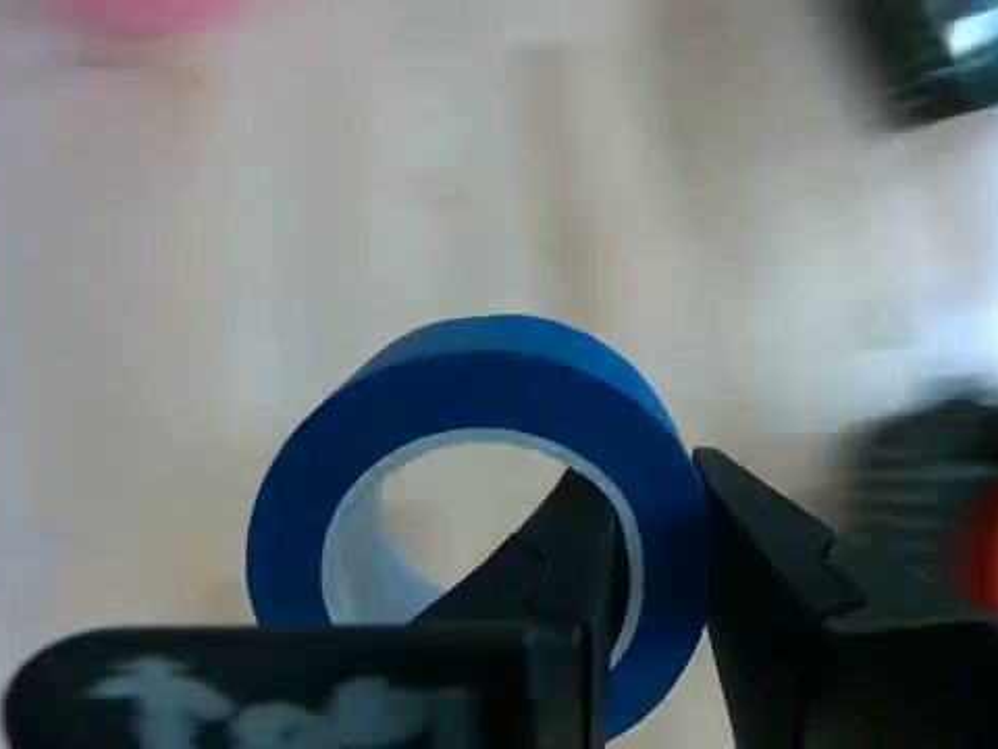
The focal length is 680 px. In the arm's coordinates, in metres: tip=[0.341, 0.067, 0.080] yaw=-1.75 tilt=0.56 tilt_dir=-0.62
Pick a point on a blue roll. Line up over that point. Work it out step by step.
Blue roll: at (506, 377)
Going straight down, the gripper lands at: (553, 480)
Error right in the picture ≈ -0.029 m
Error up in the picture ≈ 0.014 m
Picture right, in the arm's axes = (cos(yaw), sin(yaw)) = (cos(-1.75), sin(-1.75)) = (-0.178, -0.984)
Picture up, in the arm's axes = (-sin(yaw), cos(yaw)) = (0.984, -0.178)
Move = error right × picture right + error up × picture up = -0.029 × (-0.178, -0.984) + 0.014 × (0.984, -0.178) = (0.019, 0.026) m
Target = tip + move = (0.341, 0.067) + (0.019, 0.026) = (0.360, 0.093) m
Length of the move = √(0.019² + 0.026²) = 0.032 m
Lined up already (within 0.02 m)? 0.032 ≥ 0.02, so no
